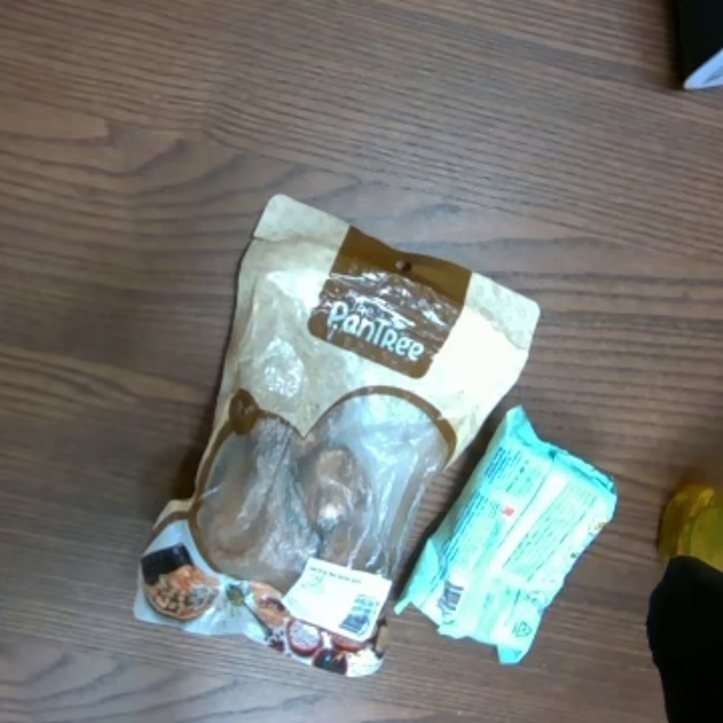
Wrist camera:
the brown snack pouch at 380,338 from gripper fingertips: 9.8 inches.
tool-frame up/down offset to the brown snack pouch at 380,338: 2.5 inches down.
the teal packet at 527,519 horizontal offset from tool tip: 4.6 inches right.
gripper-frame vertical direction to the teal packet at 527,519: Down.
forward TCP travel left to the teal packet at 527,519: 7.8 inches.
